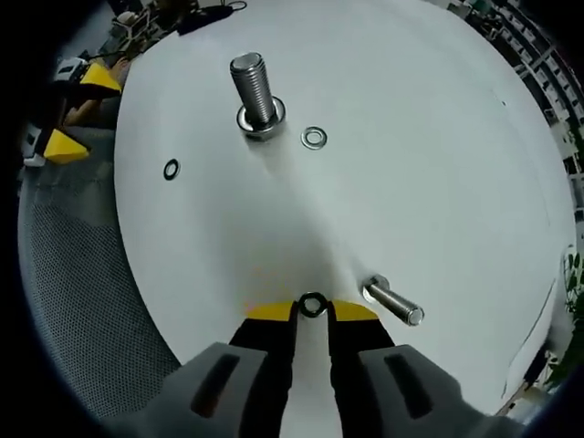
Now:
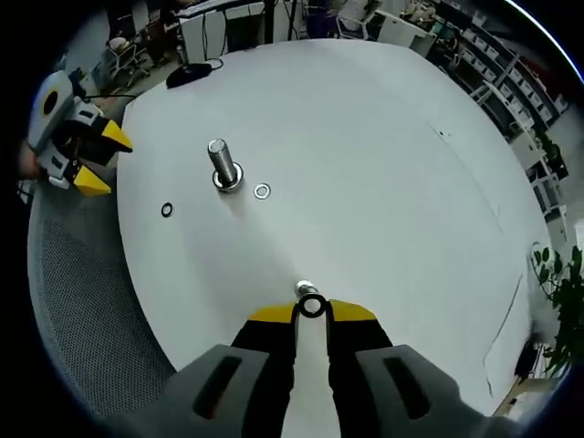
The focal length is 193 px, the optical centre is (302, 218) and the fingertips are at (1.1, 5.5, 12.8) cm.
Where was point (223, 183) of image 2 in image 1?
[253, 126]
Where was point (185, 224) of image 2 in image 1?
[195, 186]
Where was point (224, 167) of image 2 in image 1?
[256, 97]
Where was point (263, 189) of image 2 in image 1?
[315, 134]
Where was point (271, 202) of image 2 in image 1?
[327, 153]
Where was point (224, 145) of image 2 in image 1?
[260, 61]
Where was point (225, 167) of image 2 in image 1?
[259, 97]
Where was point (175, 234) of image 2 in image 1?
[180, 200]
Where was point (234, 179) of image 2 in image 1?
[271, 118]
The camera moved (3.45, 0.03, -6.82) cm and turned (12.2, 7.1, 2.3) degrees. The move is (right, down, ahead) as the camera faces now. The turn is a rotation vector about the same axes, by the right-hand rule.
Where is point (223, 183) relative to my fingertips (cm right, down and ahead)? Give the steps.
Match in image 1: (253, 126)
Lens distortion: too large to triangulate
Estimated depth ~ 19.9 cm
Right of the camera ~ -8.8 cm
Down from the camera ~ -3.8 cm
Offset = (right, down, depth) - fingertips = (-8.8, -3.8, 19.9) - (1.1, 5.5, 12.8) = (-9.9, -9.3, 7.1) cm
Is that point where the fingertips would close? no
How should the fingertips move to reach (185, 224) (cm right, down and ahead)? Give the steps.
Match in image 1: (195, 186)
Lens distortion: too large to triangulate
Estimated depth ~ 19.5 cm
Right of the camera ~ -13.6 cm
Down from the camera ~ 0.8 cm
Offset = (right, down, depth) - fingertips = (-13.6, 0.8, 19.5) - (1.1, 5.5, 12.8) = (-14.7, -4.7, 6.7) cm
Is that point where the fingertips would close? no
